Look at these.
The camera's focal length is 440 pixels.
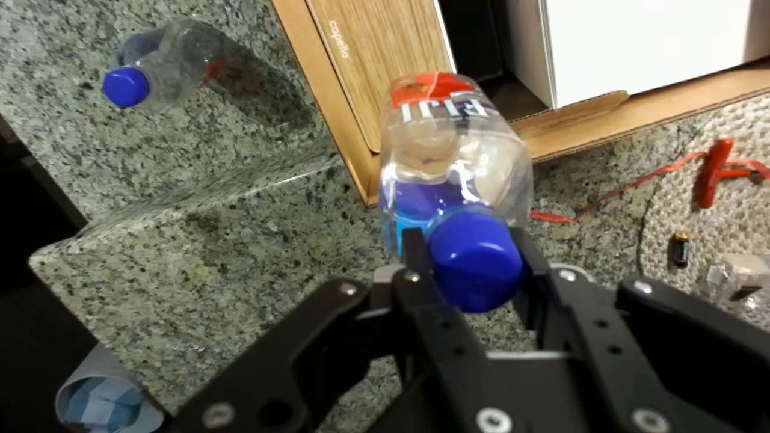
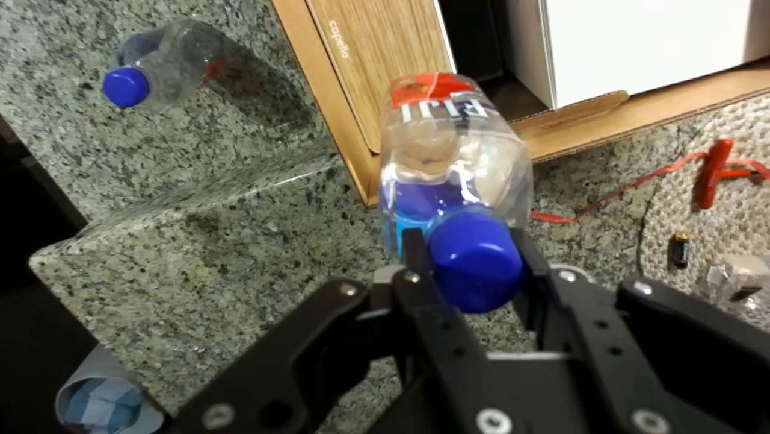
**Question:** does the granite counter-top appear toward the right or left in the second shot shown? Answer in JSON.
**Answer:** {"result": "left"}

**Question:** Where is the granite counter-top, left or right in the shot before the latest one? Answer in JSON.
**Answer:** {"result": "left"}

